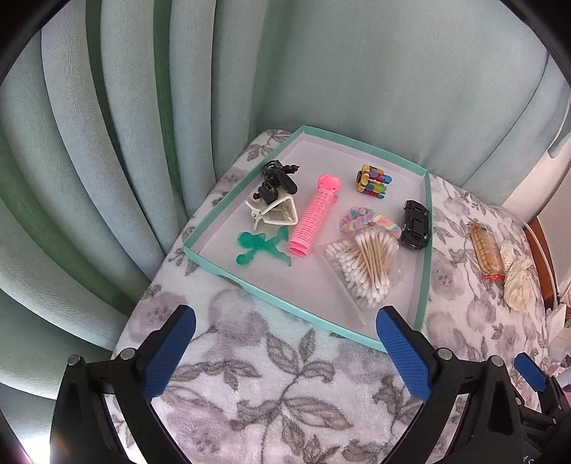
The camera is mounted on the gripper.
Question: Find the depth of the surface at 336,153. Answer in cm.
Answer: 34.1

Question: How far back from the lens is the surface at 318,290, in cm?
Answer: 20.1

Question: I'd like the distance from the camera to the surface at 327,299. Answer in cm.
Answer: 19.6

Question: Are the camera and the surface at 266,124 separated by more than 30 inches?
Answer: nope

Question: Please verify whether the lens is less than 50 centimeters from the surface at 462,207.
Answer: yep

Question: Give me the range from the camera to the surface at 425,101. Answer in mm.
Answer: 229

